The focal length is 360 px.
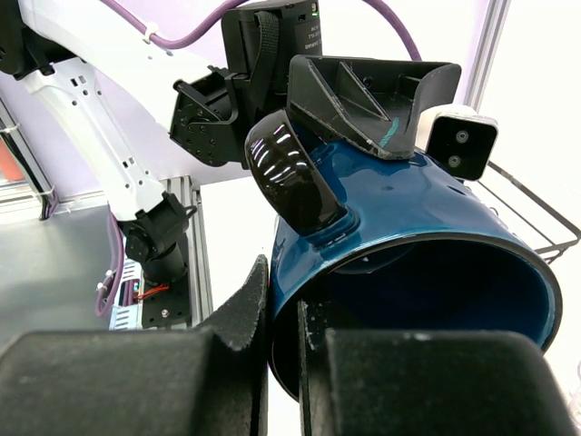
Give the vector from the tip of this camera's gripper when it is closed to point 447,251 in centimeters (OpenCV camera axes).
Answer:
(7.4, -0.6, 1.2)

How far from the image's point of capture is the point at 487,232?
0.092 meters

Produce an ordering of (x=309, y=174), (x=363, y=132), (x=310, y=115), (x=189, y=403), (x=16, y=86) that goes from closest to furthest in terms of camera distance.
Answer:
(x=189, y=403) < (x=309, y=174) < (x=363, y=132) < (x=310, y=115) < (x=16, y=86)

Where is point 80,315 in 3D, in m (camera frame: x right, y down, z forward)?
(-0.317, 0.147, 0.534)

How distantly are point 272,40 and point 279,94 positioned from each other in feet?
0.132

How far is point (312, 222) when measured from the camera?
96mm

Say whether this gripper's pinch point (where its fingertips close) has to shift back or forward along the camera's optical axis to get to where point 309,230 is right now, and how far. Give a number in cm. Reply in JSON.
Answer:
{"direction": "back", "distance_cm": 5.1}

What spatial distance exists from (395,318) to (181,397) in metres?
0.146

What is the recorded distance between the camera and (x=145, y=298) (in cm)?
54.0

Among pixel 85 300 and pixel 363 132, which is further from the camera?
pixel 85 300

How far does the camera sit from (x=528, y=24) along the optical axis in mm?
708

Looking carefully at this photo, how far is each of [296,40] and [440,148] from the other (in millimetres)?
124

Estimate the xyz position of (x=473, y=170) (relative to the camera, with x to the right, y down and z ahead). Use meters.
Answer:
(0.129, -0.034, 0.247)

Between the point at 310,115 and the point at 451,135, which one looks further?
the point at 451,135

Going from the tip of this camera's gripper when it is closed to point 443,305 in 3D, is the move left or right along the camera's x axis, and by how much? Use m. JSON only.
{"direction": "right", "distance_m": 0.070}

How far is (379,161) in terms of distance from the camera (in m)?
0.125

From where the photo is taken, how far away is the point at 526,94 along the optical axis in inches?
29.50

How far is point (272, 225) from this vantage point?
67.0 cm

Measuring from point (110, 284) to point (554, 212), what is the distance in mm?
680

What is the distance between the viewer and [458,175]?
0.253 metres

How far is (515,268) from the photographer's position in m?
0.119

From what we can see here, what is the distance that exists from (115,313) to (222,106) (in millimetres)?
386

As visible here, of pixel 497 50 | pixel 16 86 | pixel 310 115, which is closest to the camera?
pixel 310 115

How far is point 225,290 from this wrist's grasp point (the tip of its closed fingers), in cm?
42.7

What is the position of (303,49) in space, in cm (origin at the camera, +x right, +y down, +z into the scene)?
(1.0, -11.6, 24.3)

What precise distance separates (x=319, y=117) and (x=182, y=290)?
460 mm
